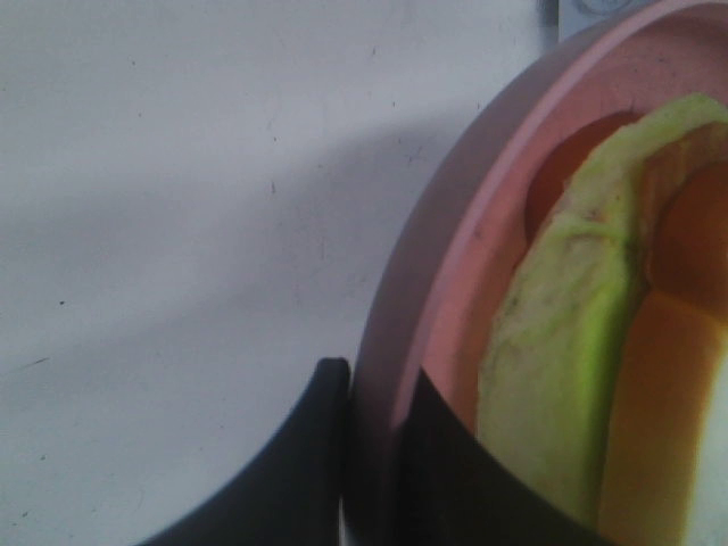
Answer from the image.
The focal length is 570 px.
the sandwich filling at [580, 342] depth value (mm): 127
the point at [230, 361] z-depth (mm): 272
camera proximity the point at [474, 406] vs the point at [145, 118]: point at [474, 406]
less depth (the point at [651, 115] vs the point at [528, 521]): point at [528, 521]
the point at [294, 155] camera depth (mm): 266
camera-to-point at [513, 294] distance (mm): 132
